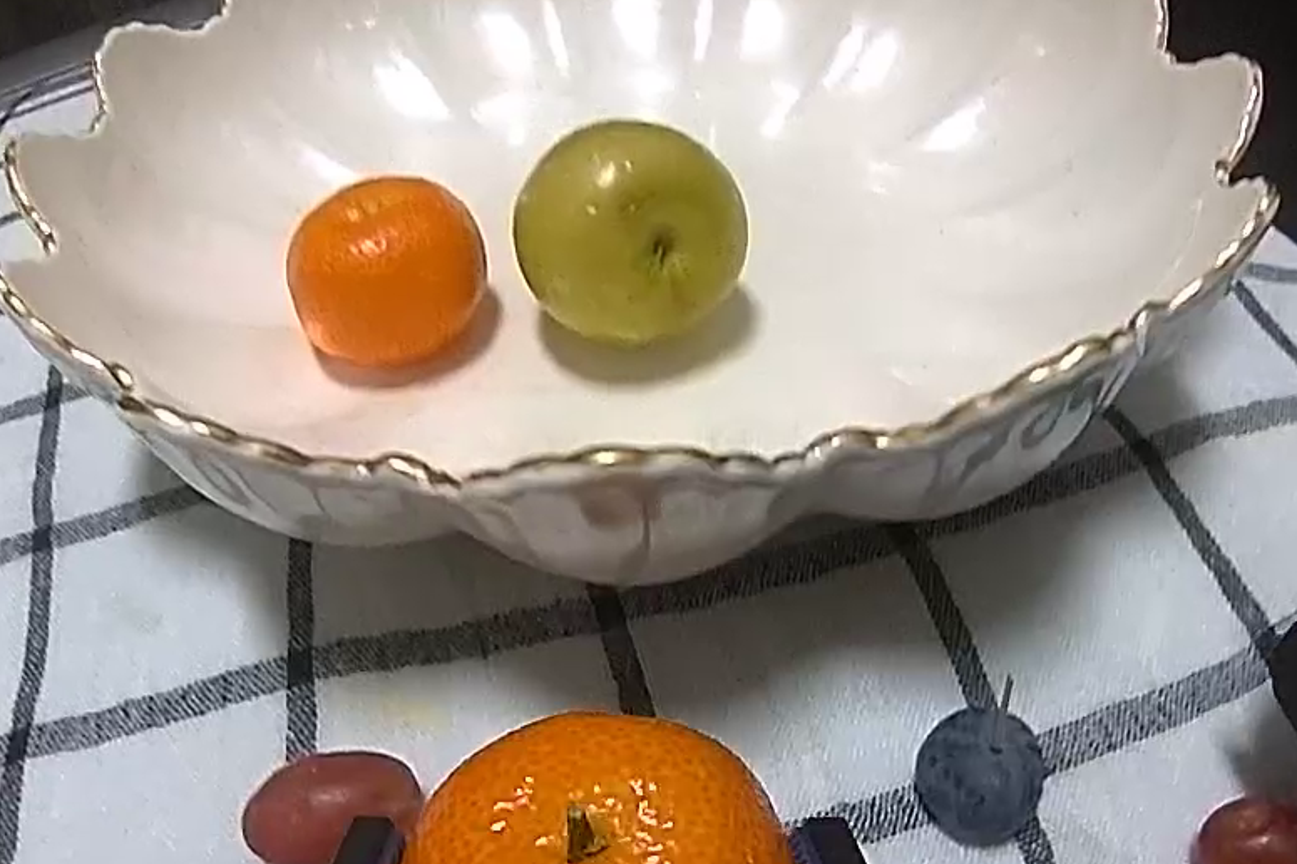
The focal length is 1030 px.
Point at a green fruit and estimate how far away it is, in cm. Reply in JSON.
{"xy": [630, 225], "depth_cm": 19.0}
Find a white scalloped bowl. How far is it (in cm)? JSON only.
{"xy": [974, 156], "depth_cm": 25.2}
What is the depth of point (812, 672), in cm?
17.6
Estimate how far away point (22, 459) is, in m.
0.227
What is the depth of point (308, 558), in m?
0.201
